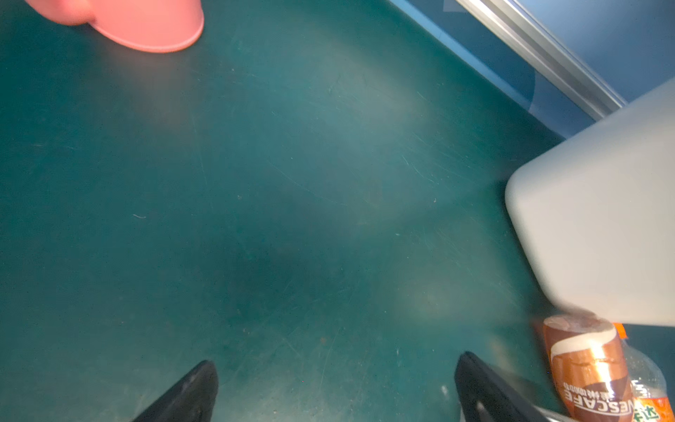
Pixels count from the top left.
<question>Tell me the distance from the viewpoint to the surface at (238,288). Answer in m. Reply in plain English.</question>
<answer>Somewhere near 0.176 m.</answer>
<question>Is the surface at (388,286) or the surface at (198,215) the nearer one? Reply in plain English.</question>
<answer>It's the surface at (198,215).</answer>
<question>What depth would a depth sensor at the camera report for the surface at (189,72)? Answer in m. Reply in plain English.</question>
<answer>Depth: 0.205 m.</answer>
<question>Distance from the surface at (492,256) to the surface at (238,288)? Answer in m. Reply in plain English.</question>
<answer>Estimated: 0.284 m.</answer>
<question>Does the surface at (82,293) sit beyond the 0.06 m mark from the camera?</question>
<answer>yes</answer>
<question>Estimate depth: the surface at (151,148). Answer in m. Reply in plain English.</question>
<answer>It's about 0.179 m away.</answer>
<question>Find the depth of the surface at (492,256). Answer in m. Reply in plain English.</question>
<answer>It's about 0.284 m away.</answer>
